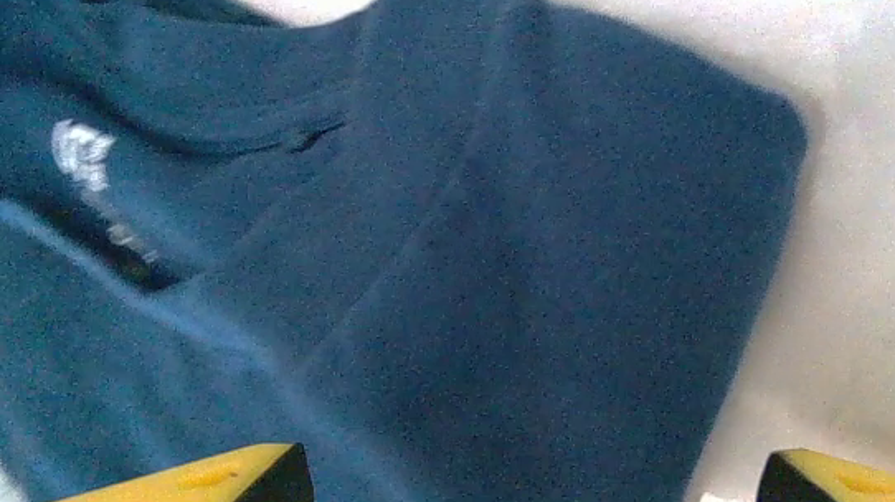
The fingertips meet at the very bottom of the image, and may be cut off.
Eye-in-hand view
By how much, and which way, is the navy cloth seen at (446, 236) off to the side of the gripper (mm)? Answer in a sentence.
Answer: The side offset from the fingertips to the navy cloth seen at (446, 236) works out to 15 millimetres to the left.
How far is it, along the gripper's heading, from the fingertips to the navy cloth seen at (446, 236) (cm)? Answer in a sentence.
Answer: The gripper's remaining advance to be level with the navy cloth seen at (446, 236) is 2.8 centimetres.
